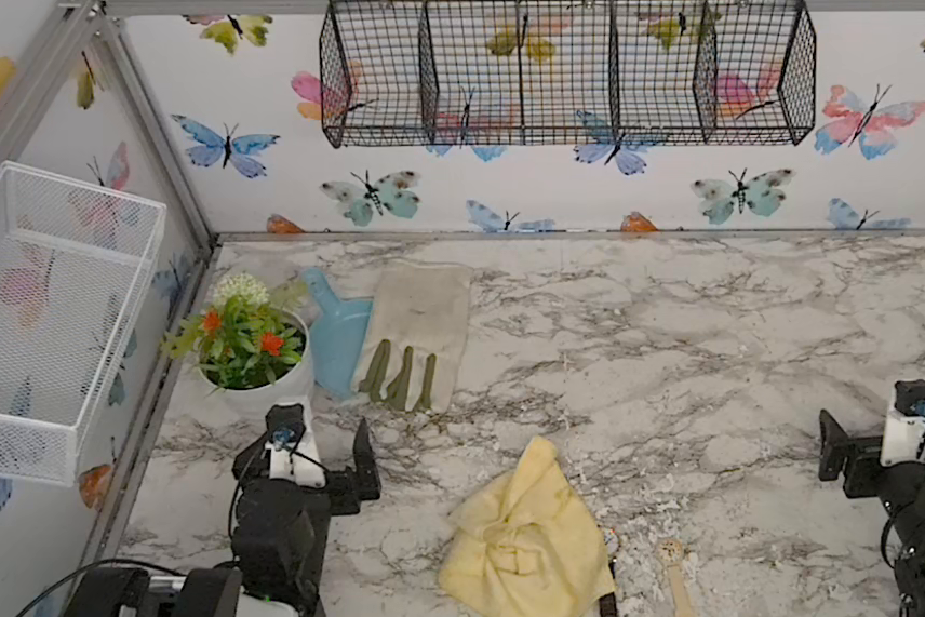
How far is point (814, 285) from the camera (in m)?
1.17
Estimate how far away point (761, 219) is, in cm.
125.2
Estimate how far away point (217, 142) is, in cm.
113.9
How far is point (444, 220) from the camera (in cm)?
125.6
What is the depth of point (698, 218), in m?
1.25
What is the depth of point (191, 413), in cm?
103.4
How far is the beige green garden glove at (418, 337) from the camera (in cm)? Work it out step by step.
Physical size ≈ 11.9 cm
Edges: (374, 332), (463, 342)
Size in pixels = √((463 - 374)² + (342 - 332)²) = 90 px
Focal length ≈ 810 px
Depth = focal length · physical size / size in pixels = 810 · 11.9 / 90 = 107.1 cm
